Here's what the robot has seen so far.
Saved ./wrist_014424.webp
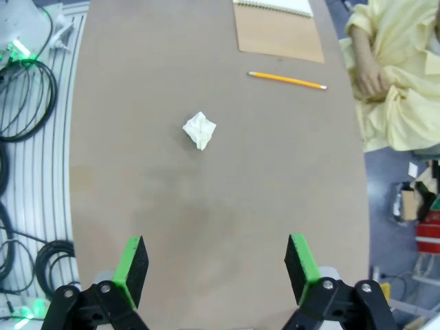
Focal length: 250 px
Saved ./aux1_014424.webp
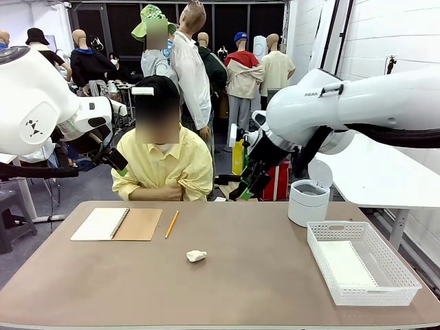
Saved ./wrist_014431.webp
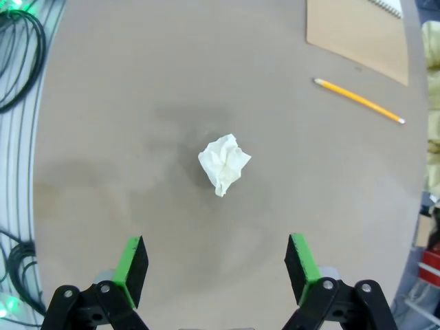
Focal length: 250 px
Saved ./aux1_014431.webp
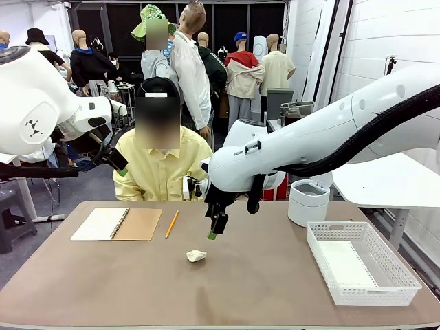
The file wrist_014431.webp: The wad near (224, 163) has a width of five centimetres.
